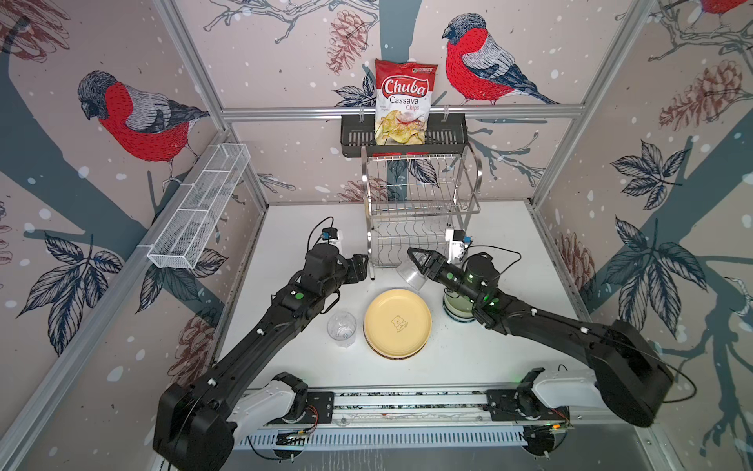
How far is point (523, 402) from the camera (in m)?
0.666
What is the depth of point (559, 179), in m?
1.128
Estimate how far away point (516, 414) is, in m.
0.729
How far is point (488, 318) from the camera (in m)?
0.624
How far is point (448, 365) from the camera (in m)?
0.834
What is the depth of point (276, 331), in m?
0.497
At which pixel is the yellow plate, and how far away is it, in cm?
(397, 323), 86.2 cm
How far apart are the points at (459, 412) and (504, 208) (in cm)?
80.3
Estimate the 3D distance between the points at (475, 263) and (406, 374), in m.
0.402
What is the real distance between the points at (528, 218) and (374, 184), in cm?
65.9
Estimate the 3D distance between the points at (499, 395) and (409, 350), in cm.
25.7
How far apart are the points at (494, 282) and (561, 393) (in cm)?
24.7
